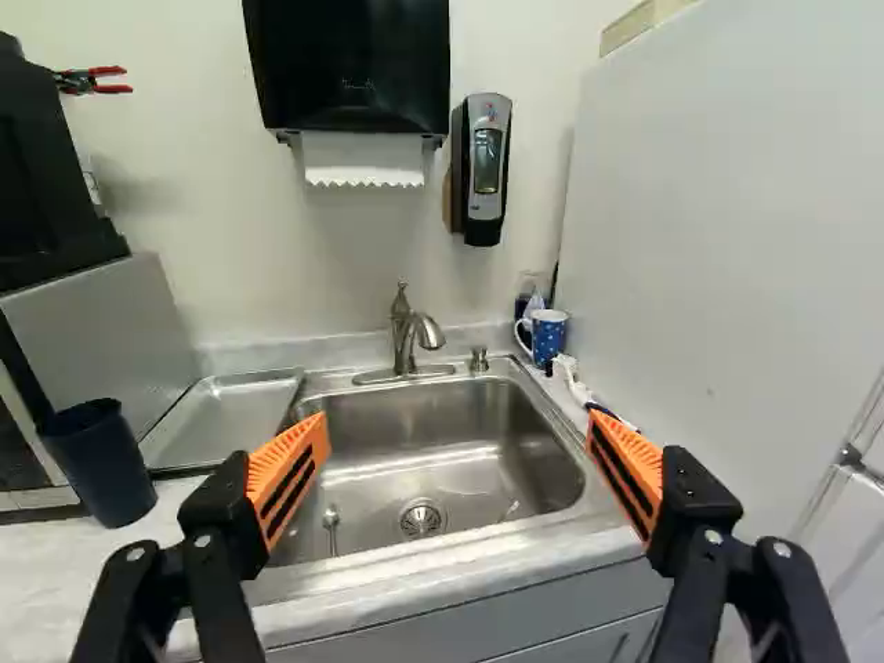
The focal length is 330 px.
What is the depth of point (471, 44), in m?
0.633
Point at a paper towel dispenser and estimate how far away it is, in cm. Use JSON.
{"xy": [341, 65], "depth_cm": 46.0}
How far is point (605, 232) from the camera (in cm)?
63.4
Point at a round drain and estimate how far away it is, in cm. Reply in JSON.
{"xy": [421, 518], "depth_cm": 67.5}
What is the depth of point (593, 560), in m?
0.415
